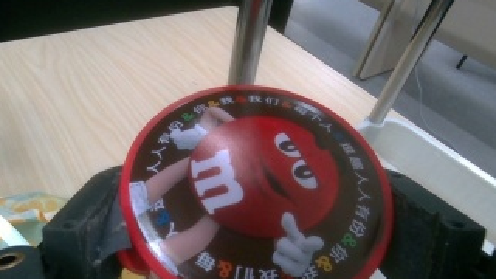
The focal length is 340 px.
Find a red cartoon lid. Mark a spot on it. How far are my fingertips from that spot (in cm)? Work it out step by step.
Where the fingertips would meet: pixel (241, 182), depth ≈ 11.2 cm
Red cartoon lid: pixel (254, 194), depth ≈ 7.7 cm
Ahead = object depth − fingertip depth = 7.7 − 11.2 = -3.5 cm
Right of the fingertips ≈ 0.0 cm
Down from the fingertips ≈ 0.1 cm
Straight-line distance = √(ahead² + right² + down²) = √((-3.5)² + 0.0² + 0.1²) = 3.5 cm
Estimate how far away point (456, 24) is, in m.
1.58
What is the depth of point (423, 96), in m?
1.77
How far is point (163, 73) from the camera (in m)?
0.43
